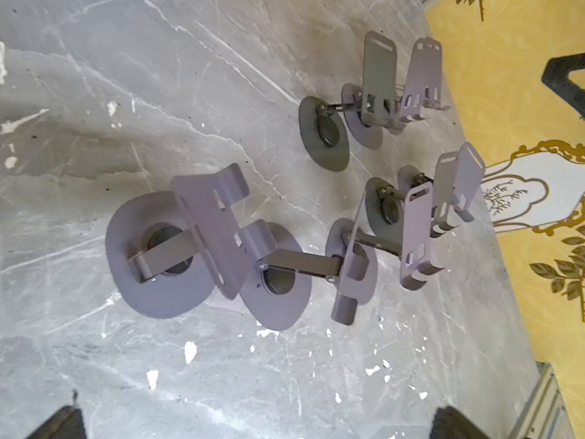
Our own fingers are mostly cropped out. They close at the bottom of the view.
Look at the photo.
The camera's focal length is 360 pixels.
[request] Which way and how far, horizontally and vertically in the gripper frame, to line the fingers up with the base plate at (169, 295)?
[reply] left by 5.6cm and down by 6.4cm
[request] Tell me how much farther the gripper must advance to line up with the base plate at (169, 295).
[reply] 13.7cm
